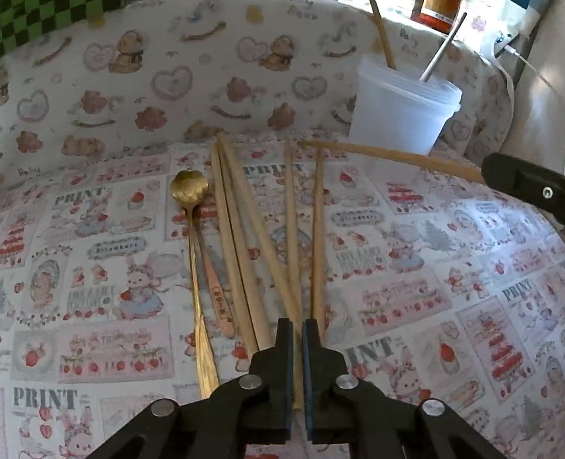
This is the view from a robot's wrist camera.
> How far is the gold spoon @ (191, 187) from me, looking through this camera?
19.1 centimetres
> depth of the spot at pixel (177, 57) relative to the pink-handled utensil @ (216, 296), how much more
4.3 centimetres
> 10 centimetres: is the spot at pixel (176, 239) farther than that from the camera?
Yep
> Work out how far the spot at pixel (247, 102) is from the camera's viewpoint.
25.0 centimetres
